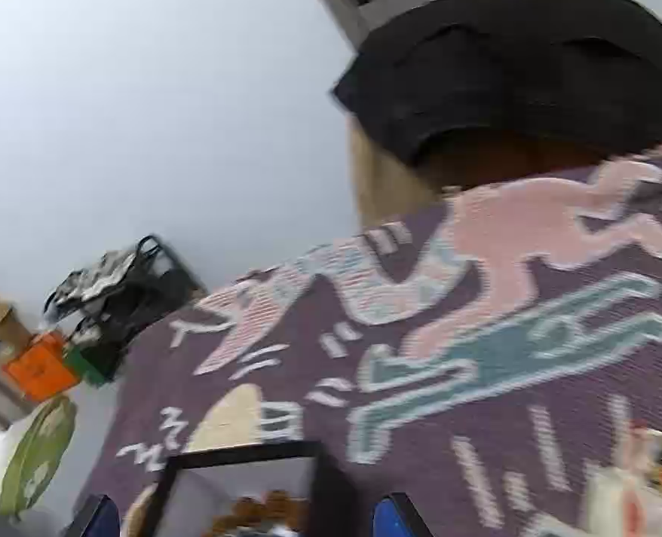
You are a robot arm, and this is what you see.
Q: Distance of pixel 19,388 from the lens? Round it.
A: 213cm.
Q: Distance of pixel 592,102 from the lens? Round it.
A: 46cm.
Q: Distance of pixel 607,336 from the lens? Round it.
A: 25cm.
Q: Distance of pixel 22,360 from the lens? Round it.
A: 203cm.
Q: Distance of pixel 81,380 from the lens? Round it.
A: 211cm.
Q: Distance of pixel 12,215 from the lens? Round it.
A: 171cm.
